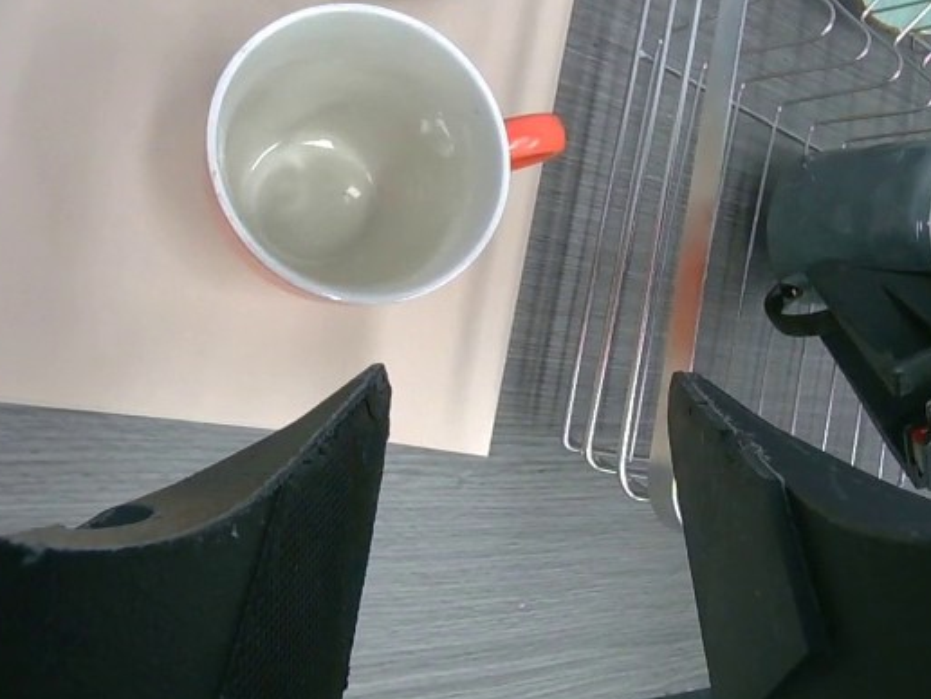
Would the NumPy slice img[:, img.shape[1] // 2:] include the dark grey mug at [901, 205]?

Yes

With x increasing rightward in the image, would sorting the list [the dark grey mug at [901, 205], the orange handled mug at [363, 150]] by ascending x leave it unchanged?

No

